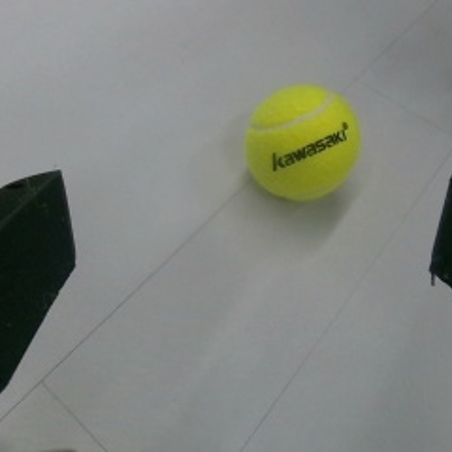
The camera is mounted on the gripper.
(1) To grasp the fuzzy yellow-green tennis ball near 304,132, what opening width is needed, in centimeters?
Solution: 6.0 cm
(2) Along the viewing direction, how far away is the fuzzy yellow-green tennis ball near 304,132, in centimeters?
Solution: 21.2 cm
